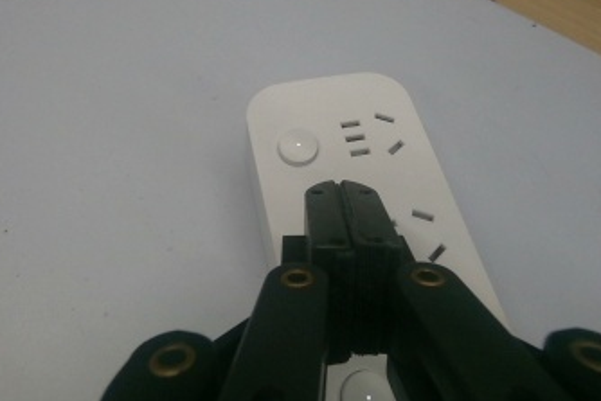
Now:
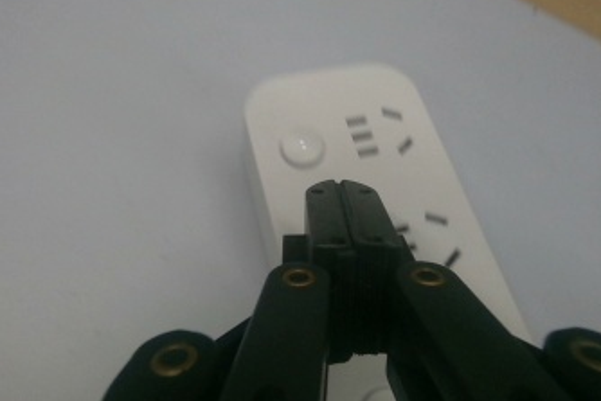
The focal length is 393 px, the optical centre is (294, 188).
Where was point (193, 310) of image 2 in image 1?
[194, 299]
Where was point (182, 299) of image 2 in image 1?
[184, 289]
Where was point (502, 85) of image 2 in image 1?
[499, 94]
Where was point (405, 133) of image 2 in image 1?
[397, 136]
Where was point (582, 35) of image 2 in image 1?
[580, 47]
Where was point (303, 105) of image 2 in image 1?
[300, 109]
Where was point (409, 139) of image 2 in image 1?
[400, 141]
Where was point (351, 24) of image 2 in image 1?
[353, 36]
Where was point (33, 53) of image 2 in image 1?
[57, 62]
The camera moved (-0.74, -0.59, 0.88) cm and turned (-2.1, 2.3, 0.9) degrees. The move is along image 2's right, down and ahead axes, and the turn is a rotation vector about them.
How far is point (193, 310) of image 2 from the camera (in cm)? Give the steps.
Match in image 1: (194, 299)
Lens distortion: small
Without the rotation = (194, 299) rotated by (2.1, -2.3, -0.9) degrees = (180, 286)
Shift in y = 286 - 310 = -24 px
Pixels from centre = 286 - 188 = 98 px
Depth = (focal length · move down - pixels from centre · move ahead) / shift = (393 · (-0.59) - 98 · 0.88) / (-24) = (-231.87 - 86.24) / (-24) = -318.11 / (-24) = 13.3 cm
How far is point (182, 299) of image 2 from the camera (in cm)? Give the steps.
Match in image 1: (184, 289)
Lens distortion: small
Without the rotation = (184, 289) rotated by (2.1, -2.3, -0.9) degrees = (169, 277)
Shift in y = 277 - 299 = -22 px
Pixels from centre = 277 - 188 = 89 px
Depth = (focal length · move down - pixels from centre · move ahead) / shift = (393 · (-0.59) - 89 · 0.88) / (-22) = (-231.87 - 78.32) / (-22) = -310.19 / (-22) = 14.1 cm
